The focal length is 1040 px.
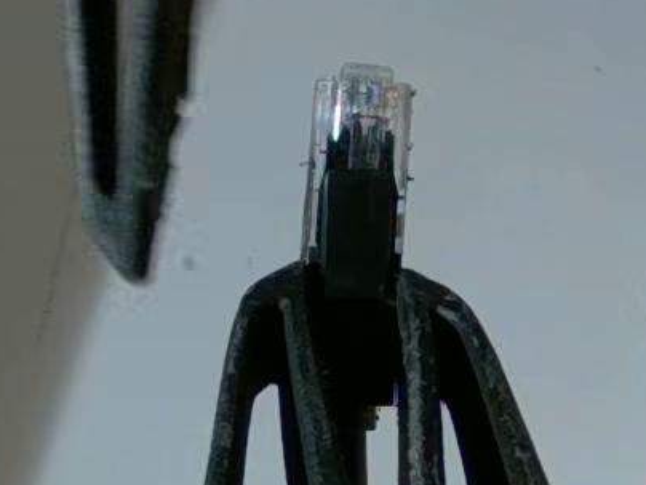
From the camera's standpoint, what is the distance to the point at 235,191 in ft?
1.53

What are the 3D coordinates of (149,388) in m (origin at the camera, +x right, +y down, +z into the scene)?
(-0.077, 0.066, 0.458)

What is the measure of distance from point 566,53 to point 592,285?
109 millimetres

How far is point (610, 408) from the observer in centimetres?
50.7

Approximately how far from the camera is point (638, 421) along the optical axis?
0.51 metres

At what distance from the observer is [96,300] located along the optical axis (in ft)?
1.49

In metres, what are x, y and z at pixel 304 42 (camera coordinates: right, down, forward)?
(-0.008, -0.088, 0.472)

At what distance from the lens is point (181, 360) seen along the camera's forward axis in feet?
1.51

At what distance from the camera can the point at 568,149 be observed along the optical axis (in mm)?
500

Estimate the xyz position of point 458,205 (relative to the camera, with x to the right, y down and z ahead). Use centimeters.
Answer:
(6.3, -1.6, 48.8)

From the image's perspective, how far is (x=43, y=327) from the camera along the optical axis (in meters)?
0.45

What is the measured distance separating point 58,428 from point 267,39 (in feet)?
0.64

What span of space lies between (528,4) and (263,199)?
15.3 centimetres

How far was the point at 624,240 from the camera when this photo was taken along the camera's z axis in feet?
1.67

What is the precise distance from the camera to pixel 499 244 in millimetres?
493

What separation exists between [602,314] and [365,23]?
0.584ft

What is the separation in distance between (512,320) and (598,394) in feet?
0.19
